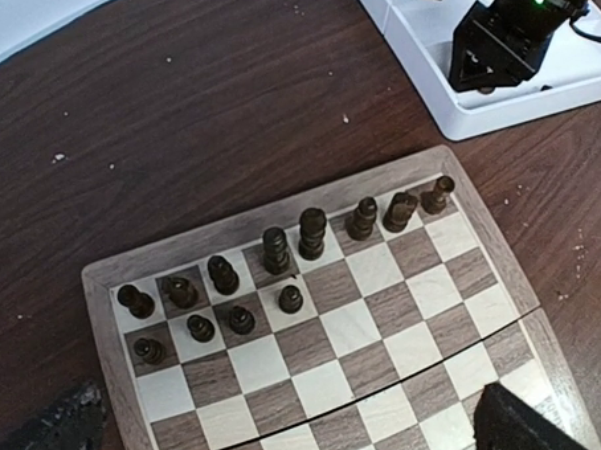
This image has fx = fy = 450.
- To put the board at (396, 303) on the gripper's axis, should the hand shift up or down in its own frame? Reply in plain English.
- To aim directly at the board at (396, 303), the end effector must shift, in its own frame, down.
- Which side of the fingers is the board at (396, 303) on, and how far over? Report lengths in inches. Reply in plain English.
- Just about 2.7 inches to the right.
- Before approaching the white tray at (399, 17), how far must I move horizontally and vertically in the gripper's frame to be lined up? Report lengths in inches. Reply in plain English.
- It's 3.8 inches to the right and 2.7 inches up.
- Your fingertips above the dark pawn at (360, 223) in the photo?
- No.
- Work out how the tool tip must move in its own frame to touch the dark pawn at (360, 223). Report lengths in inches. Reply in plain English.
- In the end effector's own frame, reaching the dark pawn at (360, 223) takes a move of 1.7 inches to the right, 1.9 inches down and 7.0 inches forward.
